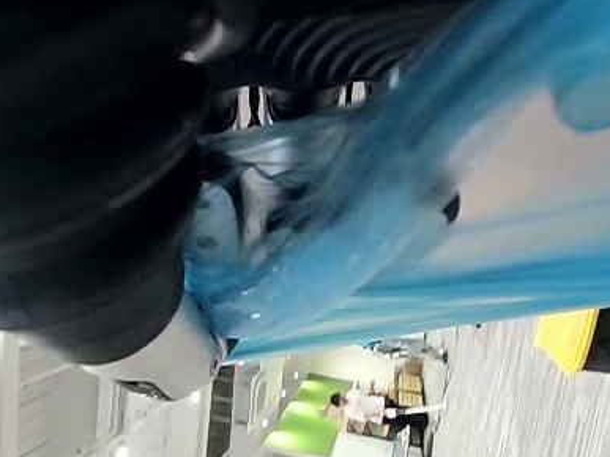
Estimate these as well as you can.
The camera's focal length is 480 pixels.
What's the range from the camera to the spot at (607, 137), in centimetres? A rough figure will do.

Close to 10 centimetres.

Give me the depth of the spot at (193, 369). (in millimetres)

113 millimetres or so.

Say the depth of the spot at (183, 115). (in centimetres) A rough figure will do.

I'd estimate 6 centimetres.

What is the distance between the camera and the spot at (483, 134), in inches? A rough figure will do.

The depth is 6 inches.

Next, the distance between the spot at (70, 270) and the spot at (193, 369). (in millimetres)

I get 57 millimetres.

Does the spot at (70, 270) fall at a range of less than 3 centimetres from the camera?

No

